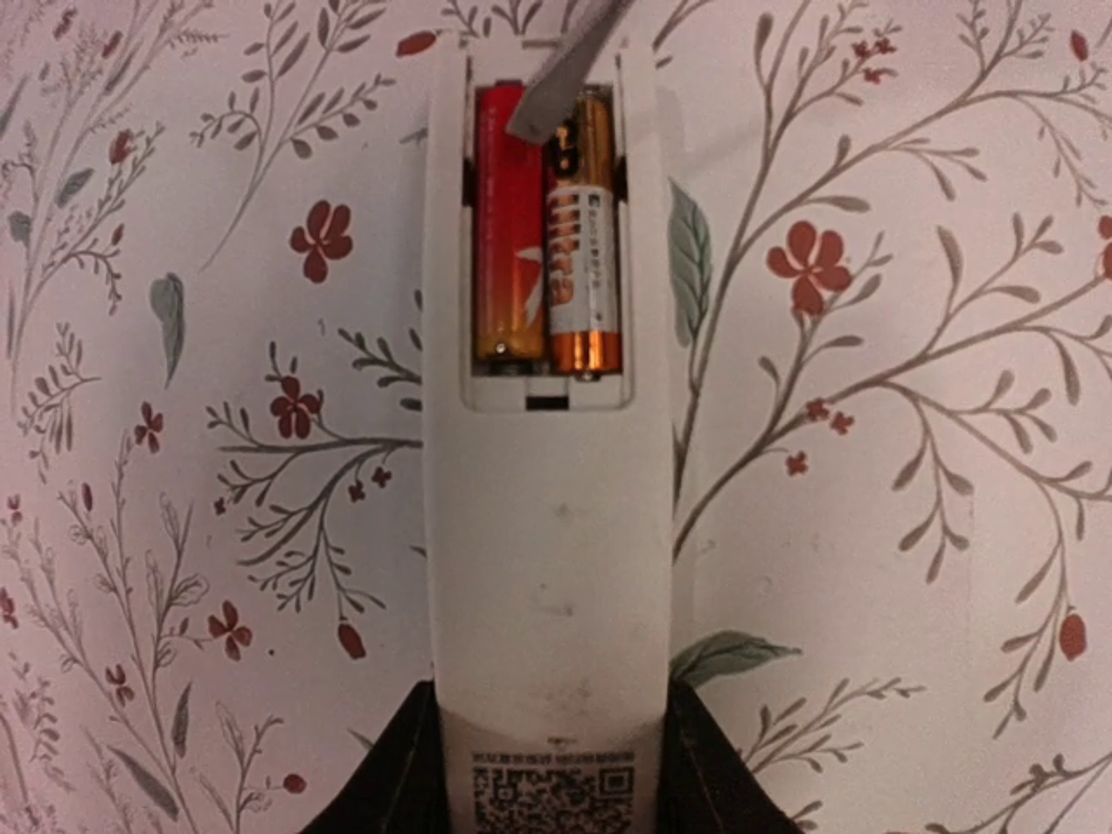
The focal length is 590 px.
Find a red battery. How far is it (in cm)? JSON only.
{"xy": [508, 226], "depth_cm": 8.1}
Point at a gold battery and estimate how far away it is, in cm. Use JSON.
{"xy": [584, 261], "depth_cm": 8.1}
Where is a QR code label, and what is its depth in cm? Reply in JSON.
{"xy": [553, 803], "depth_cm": 7.9}
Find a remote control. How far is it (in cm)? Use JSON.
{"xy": [551, 522], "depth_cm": 8.0}
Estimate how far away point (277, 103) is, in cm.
11.9
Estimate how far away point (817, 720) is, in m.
0.091
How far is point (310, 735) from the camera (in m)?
0.116
